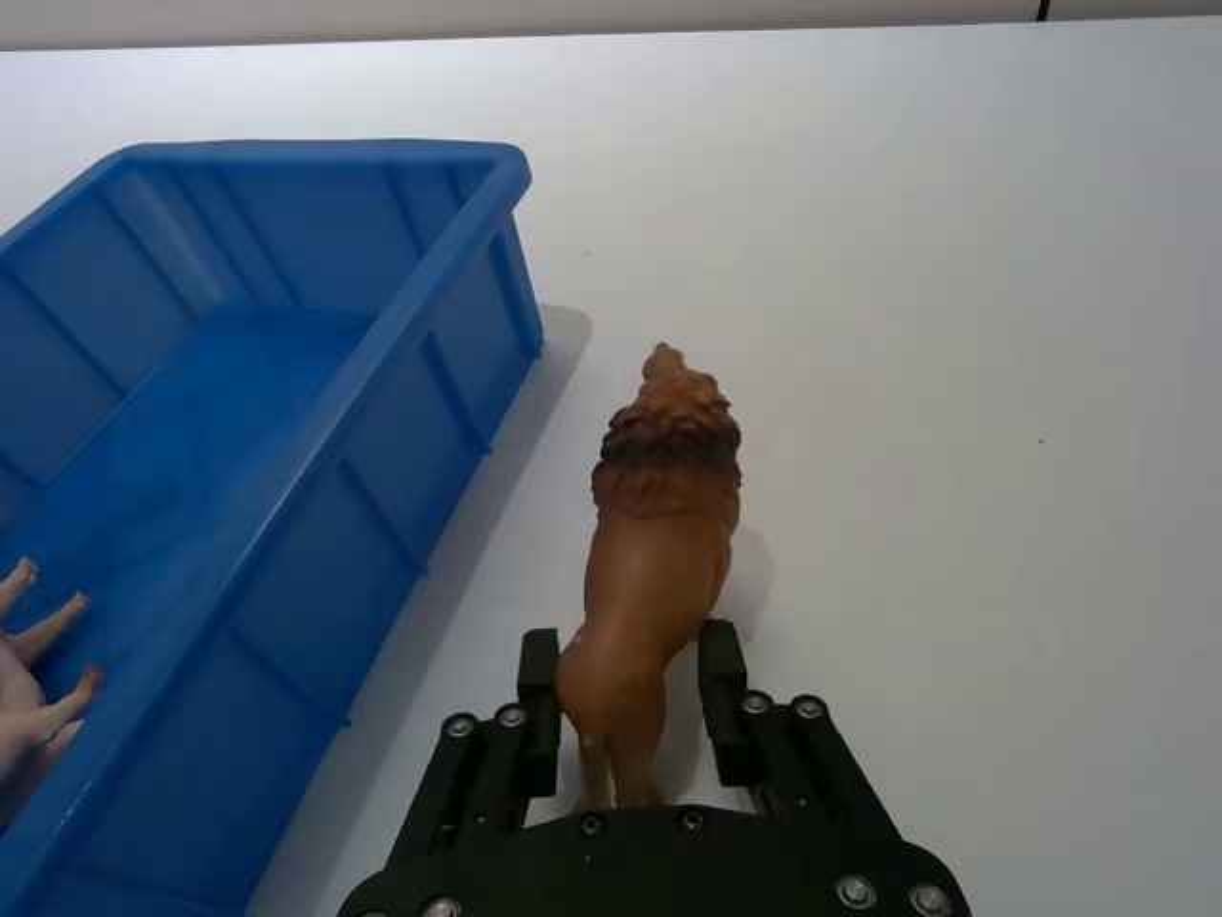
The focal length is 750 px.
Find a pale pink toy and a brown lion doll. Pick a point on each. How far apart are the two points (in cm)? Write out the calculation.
Pale pink toy: pixel (31, 648), depth ≈ 21.8 cm
Brown lion doll: pixel (659, 535), depth ≈ 16.3 cm
Difference in the image plane ≈ 18.4 cm
Depth difference = 21.8 - 16.3 = 5.5 cm
Distance = sqrt(difference in the image plane^2 + depth difference^2) = sqrt(18.4^2 + 5.5^2) = 19.2 cm
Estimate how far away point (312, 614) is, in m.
0.176
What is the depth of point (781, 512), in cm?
22.1
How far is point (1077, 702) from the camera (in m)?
0.174
